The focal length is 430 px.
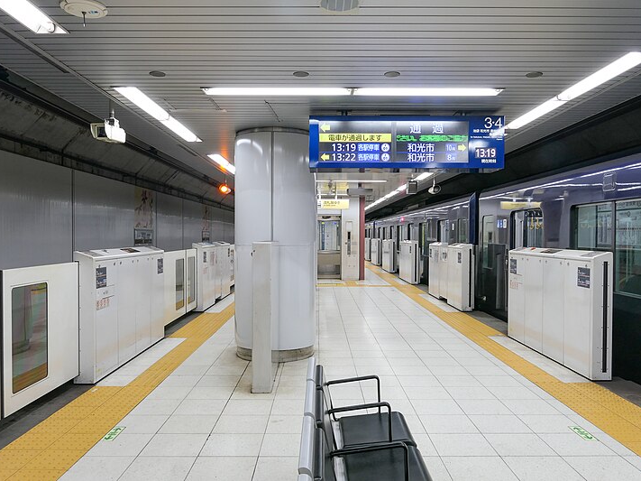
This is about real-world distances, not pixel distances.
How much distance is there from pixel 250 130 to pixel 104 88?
6.42 feet

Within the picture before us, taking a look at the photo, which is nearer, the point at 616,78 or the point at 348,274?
the point at 616,78

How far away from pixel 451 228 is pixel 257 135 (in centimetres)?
696

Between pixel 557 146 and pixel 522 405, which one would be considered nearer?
pixel 522 405

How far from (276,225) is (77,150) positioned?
3374 millimetres

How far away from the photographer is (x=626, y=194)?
15.9 feet

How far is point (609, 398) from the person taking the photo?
4.42 m

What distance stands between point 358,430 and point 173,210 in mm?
9545

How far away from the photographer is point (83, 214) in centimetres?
672

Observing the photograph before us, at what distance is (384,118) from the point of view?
496cm

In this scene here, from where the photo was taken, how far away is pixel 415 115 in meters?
5.20

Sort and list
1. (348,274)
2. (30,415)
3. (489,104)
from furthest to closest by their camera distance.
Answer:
(348,274)
(489,104)
(30,415)

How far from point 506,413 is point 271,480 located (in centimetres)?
238

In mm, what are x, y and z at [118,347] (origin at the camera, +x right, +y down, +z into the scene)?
(-2548, 1354, 5411)

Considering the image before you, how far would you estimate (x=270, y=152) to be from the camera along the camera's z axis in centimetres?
582

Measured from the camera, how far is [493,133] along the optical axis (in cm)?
502

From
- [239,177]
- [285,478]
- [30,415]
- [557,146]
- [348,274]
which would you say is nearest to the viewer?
[285,478]

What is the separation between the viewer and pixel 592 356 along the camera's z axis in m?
4.92

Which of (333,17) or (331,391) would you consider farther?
(331,391)

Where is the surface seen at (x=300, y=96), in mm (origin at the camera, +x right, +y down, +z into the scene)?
(-214, -1560, 4630)

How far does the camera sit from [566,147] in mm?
7720

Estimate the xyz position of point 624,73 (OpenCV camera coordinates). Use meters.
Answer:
(2.88, -1.58, 4.05)

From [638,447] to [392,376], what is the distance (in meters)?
2.40
